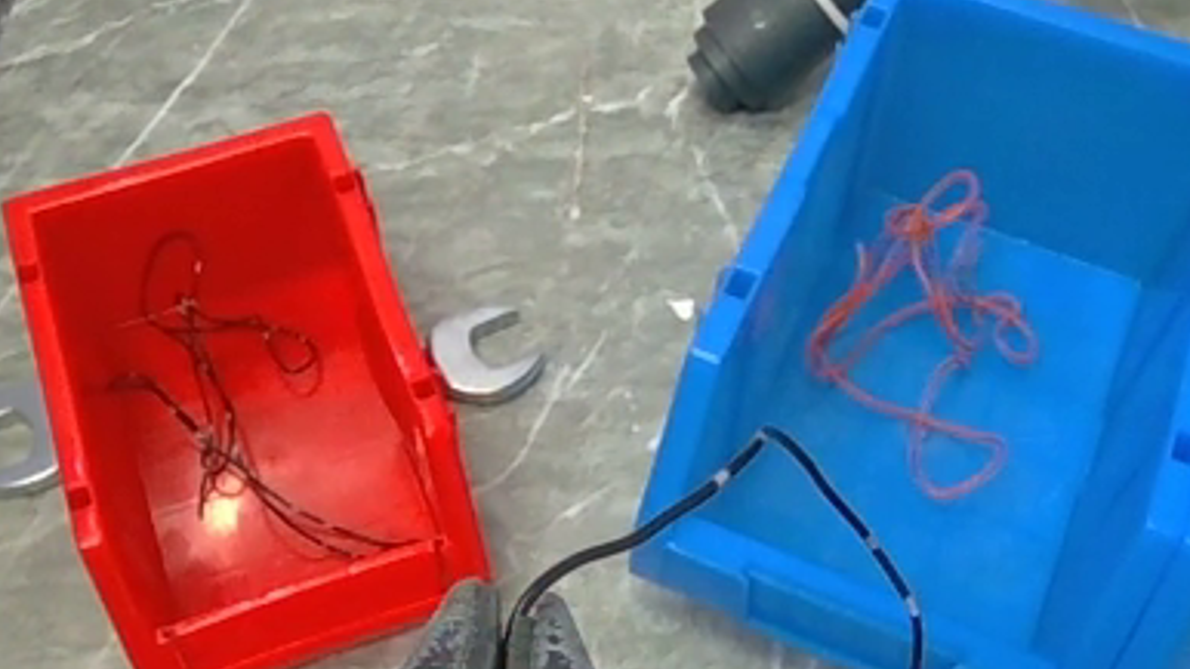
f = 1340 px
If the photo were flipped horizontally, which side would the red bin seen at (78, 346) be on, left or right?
right
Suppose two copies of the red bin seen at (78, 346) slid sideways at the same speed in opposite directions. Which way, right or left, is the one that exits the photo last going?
right
